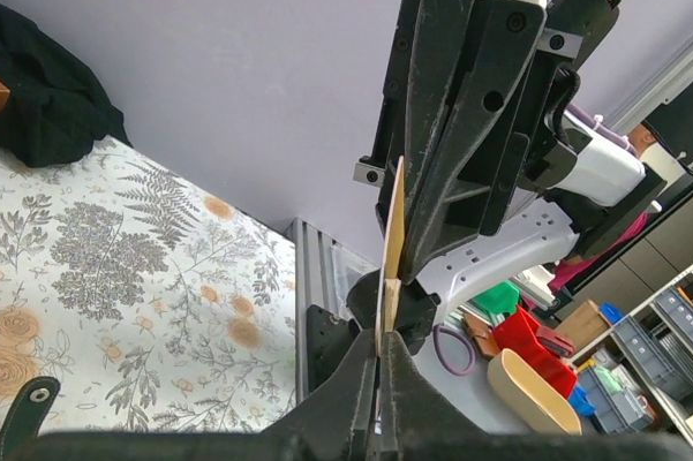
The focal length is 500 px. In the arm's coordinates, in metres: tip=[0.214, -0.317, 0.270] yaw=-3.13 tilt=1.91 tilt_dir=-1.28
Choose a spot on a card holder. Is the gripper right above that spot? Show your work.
Card holder: at (30, 408)
Where the gripper would land: below the picture
Error right in the picture ≈ -0.094 m
Error up in the picture ≈ 0.107 m
Picture right, in the arm's axes = (cos(yaw), sin(yaw)) = (cos(-3.13), sin(-3.13)) = (-1.000, -0.012)
Picture up, in the arm's axes = (-sin(yaw), cos(yaw)) = (0.012, -1.000)
Move = error right · picture right + error up · picture up = -0.094 · (-1.000, -0.012) + 0.107 · (0.012, -1.000) = (0.095, -0.106) m
Goal = tip + move = (0.214, -0.317) + (0.095, -0.106) = (0.309, -0.423) m
Distance to move = √(0.095² + (-0.106)²) = 0.142 m
Lined up (within 0.02 m)? 0.142 ≥ 0.02, so no
